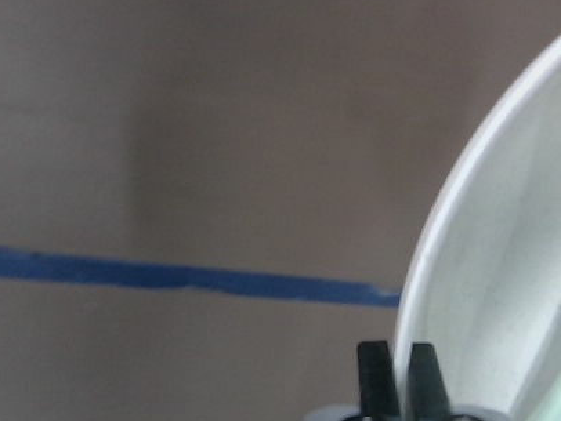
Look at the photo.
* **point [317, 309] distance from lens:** 264 millimetres
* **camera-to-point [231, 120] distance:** 232 millimetres
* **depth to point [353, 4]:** 230 millimetres
